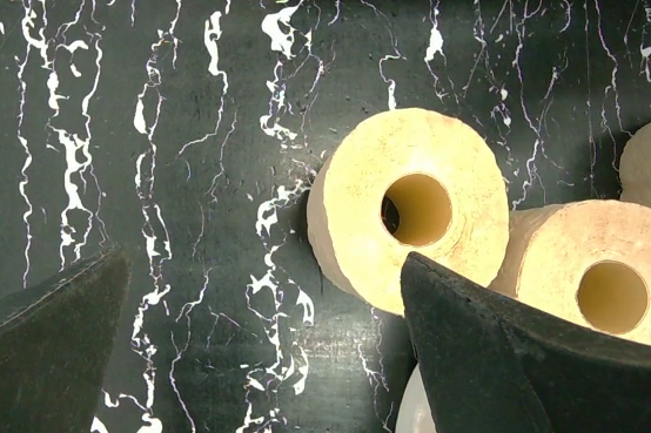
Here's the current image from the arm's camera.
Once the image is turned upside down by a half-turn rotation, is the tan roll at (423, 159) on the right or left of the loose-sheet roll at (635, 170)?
right
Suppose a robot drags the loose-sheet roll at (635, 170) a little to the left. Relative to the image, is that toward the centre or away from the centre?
toward the centre
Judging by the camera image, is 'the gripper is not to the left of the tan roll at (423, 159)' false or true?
false
